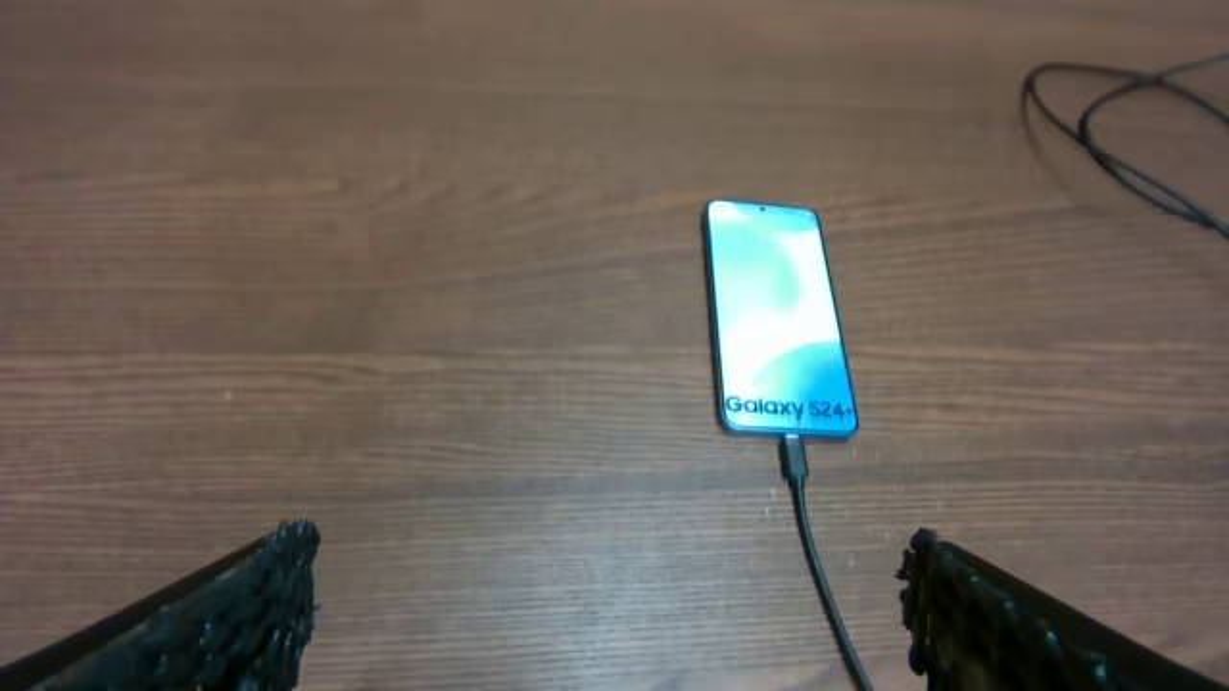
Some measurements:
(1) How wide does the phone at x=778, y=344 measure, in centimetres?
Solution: Probably around 7.5 centimetres.
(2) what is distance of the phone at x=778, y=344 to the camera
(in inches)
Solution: 13.8 inches.
